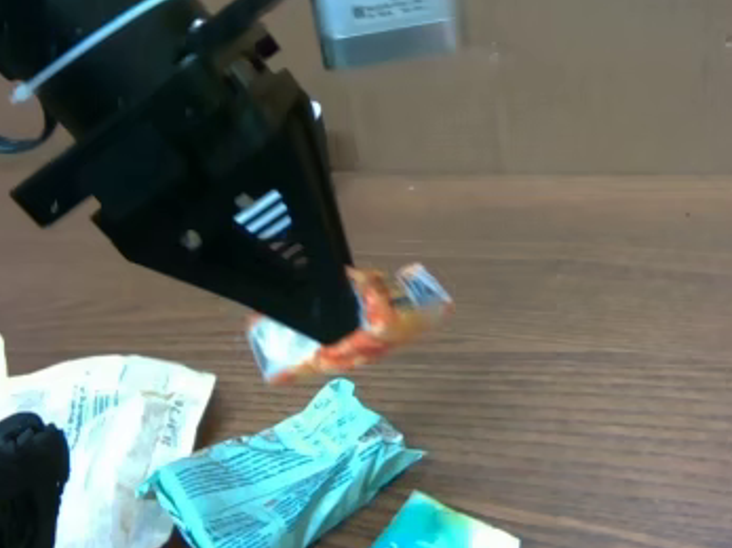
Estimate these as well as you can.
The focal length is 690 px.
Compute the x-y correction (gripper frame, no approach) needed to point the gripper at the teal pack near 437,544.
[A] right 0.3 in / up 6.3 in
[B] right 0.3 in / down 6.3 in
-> B
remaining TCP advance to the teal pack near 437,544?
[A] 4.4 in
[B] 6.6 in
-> A
